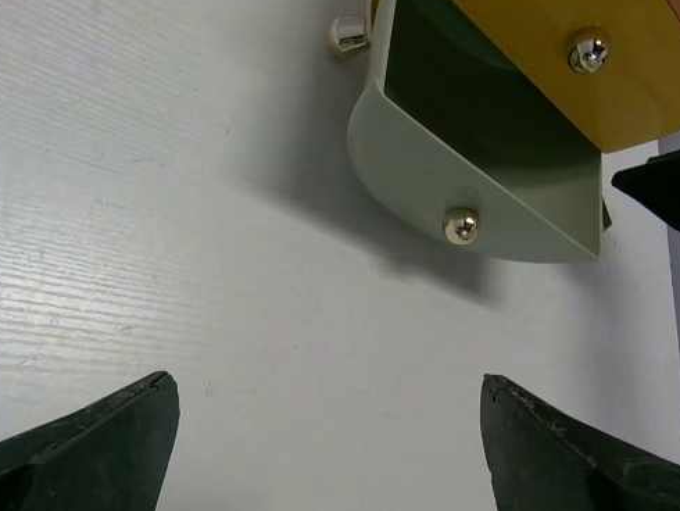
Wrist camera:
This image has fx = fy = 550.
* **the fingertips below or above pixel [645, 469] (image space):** above
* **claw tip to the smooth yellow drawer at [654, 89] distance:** 30.3 cm
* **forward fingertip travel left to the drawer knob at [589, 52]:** 21.7 cm
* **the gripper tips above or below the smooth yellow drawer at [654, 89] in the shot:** below
